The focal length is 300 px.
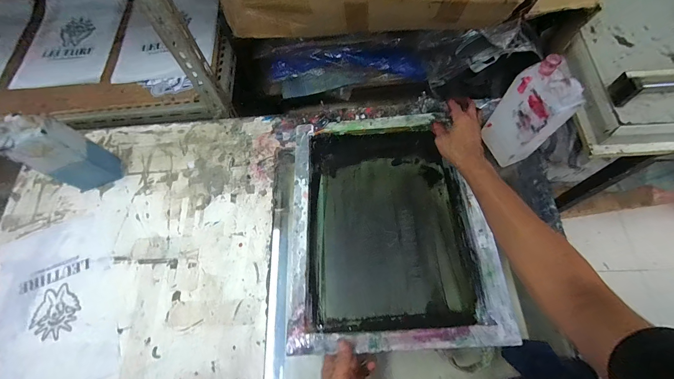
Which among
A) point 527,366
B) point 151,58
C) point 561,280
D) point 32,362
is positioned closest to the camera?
point 561,280

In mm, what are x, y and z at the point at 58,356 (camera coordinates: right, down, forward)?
(-524, 314, 567)

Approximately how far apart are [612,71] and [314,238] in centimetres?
77.2

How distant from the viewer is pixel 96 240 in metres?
0.652

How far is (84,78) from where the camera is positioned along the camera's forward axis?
30.26 inches

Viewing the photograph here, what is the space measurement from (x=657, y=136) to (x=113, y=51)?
1.309 meters

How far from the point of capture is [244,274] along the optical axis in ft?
1.984

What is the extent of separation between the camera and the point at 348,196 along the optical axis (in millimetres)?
625

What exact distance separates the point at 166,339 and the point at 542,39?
3.511 feet

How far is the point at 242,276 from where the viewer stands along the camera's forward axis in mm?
603

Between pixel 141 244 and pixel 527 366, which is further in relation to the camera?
pixel 141 244

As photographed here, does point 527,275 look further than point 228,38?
No

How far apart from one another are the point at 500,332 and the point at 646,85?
0.618 metres

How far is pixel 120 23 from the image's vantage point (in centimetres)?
82.5

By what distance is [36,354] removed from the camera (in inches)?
22.45

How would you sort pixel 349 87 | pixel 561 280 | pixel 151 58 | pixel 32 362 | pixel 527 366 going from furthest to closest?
1. pixel 349 87
2. pixel 151 58
3. pixel 32 362
4. pixel 527 366
5. pixel 561 280

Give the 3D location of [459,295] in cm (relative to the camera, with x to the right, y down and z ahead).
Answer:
(20.9, 18.0, 51.4)

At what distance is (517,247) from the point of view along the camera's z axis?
42.3cm

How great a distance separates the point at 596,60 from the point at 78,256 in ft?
4.077

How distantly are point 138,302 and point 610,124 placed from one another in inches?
41.93

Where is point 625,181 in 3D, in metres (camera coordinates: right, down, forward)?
(1.154, -0.033, 1.205)

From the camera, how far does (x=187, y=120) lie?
2.455 feet

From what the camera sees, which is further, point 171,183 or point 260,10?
point 171,183
